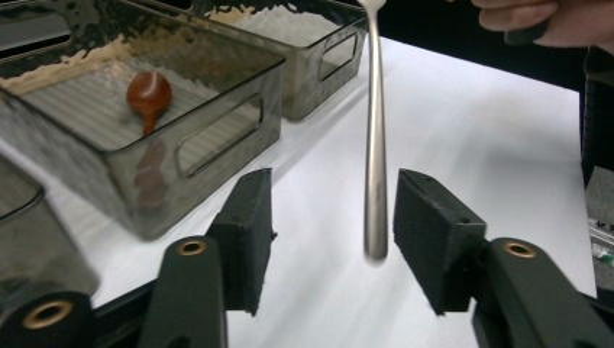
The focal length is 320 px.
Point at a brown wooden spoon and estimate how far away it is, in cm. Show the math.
Pixel: (148, 92)
Endpoints: (127, 89), (163, 112)
Size in pixels = √((163 − 127)² + (112 − 89)²) = 43 px
True size ≈ 4.0 cm
Depth = focal length × true size ÷ size in pixels = 320 × 4.0 ÷ 43 = 29.8 cm
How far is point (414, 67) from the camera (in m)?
0.436
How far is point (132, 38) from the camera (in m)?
0.342
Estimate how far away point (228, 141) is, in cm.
28.3
